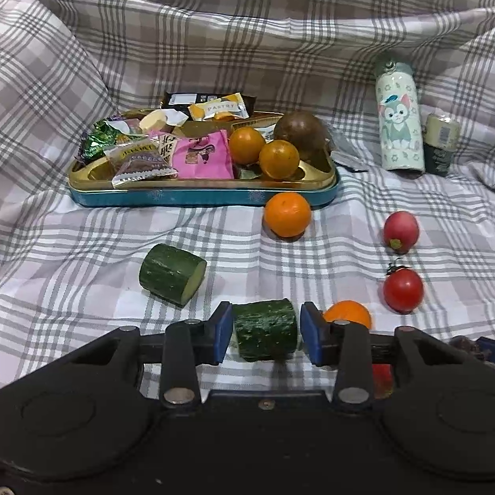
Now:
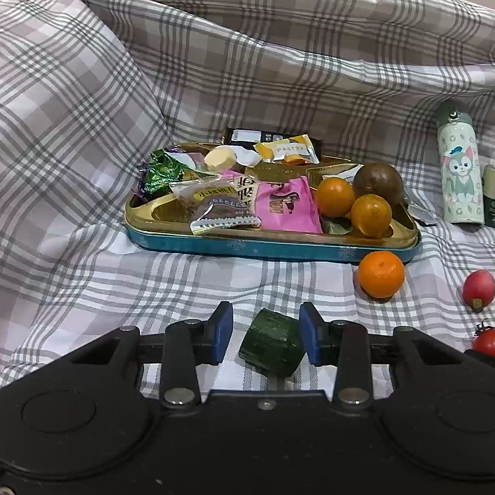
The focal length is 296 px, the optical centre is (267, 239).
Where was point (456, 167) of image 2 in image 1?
[391, 115]
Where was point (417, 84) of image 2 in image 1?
[344, 37]
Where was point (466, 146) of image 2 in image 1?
[402, 94]
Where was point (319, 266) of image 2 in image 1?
[230, 210]
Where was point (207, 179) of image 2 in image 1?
[136, 140]
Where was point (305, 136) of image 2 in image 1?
[237, 94]
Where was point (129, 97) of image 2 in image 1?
[75, 77]
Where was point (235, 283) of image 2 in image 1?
[153, 227]
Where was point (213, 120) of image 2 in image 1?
[153, 88]
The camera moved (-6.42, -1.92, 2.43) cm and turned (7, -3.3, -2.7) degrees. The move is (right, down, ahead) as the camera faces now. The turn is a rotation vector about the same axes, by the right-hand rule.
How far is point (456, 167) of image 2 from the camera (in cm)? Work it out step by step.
Match in image 1: (391, 115)
Lens distortion: too large to triangulate
Depth by eye ≈ 34.6 cm
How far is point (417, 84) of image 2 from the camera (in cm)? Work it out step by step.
Match in image 1: (344, 37)
Lens distortion: too large to triangulate
Depth by eye ≈ 31.8 cm
